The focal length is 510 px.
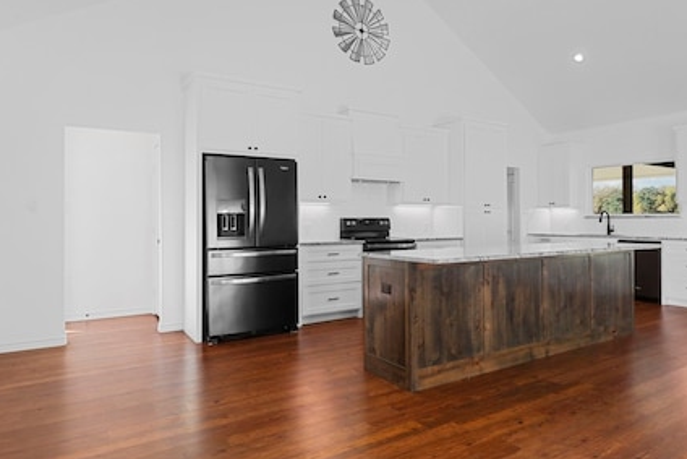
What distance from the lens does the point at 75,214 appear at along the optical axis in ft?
20.1

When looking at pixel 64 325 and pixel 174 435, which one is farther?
pixel 64 325

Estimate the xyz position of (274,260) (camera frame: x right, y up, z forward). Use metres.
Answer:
(-0.68, -0.30, 5.26)

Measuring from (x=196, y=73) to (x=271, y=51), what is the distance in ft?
3.89

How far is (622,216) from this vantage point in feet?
24.7

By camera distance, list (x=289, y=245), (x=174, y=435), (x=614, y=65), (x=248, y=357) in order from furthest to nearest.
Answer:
(x=614, y=65) → (x=289, y=245) → (x=248, y=357) → (x=174, y=435)

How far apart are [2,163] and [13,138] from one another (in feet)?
0.77

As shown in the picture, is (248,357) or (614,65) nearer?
(248,357)

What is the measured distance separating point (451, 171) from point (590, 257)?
286 cm

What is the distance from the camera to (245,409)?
3248 millimetres

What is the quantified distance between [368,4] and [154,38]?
2729 millimetres

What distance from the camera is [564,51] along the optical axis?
6.58 m

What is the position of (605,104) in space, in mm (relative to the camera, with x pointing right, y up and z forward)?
(3838, 1829, 7181)

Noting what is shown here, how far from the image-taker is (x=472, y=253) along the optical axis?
3.71 meters

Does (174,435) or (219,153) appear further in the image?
(219,153)

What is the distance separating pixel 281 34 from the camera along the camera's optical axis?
5.94 metres

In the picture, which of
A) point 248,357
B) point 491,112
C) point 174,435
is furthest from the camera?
point 491,112

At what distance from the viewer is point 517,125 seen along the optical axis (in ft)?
26.5

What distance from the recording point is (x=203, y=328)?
5010 mm

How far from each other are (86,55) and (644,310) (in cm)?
673

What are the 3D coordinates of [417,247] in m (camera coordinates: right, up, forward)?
(0.94, -0.22, 6.45)

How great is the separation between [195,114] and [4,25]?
167 cm

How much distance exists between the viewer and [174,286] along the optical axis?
218 inches
